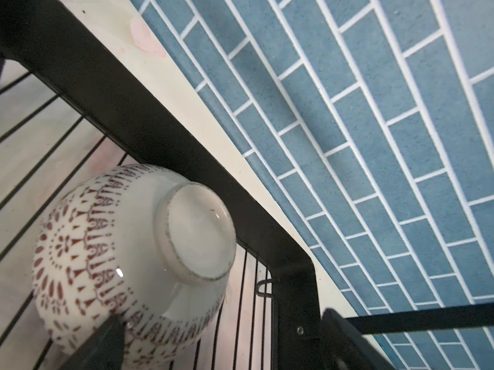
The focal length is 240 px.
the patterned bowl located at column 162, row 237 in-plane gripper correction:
0.9 inches left, then 1.0 inches up
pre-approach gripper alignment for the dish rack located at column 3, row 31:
5.1 inches left, then 4.0 inches up
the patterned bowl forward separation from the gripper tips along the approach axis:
0.8 inches
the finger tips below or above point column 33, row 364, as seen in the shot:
above
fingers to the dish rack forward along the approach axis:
4.3 inches
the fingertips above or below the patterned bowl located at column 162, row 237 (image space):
below
